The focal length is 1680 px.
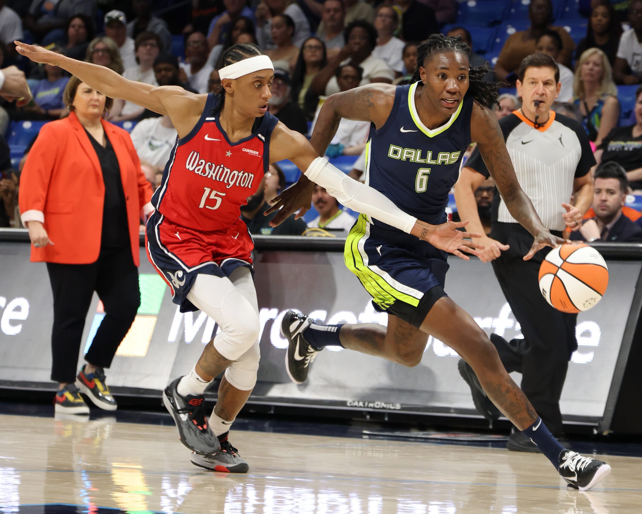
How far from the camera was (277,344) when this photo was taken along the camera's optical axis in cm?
1223

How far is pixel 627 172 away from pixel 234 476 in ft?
31.4

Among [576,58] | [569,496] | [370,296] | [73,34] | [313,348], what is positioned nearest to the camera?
[569,496]

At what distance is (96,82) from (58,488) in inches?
97.2

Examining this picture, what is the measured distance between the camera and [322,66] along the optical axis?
2109 centimetres

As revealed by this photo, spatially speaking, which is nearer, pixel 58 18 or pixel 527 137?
pixel 527 137

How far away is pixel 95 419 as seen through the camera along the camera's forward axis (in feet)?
38.0

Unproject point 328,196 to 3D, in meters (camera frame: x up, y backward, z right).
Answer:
(0.56, -15.59, 0.07)

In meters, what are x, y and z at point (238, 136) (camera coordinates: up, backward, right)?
(0.58, -8.10, -0.40)

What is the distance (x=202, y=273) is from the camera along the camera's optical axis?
7898mm

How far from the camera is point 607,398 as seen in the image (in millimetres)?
10664

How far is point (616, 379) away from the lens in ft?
34.8

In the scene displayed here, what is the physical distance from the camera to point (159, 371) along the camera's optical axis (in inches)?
496

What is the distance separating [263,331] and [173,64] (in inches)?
384

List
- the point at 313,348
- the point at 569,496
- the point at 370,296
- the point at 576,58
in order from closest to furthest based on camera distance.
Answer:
the point at 569,496 < the point at 313,348 < the point at 370,296 < the point at 576,58

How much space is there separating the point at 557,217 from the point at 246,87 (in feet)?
9.60

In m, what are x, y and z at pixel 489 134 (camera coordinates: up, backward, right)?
(0.62, -8.47, 0.85)

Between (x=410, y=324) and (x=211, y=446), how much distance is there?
126 cm

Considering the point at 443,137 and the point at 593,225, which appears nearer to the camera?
the point at 443,137

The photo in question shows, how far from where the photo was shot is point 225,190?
807 centimetres

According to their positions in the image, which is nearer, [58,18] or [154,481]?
[154,481]

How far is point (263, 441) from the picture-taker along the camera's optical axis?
398 inches

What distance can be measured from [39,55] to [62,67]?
158mm
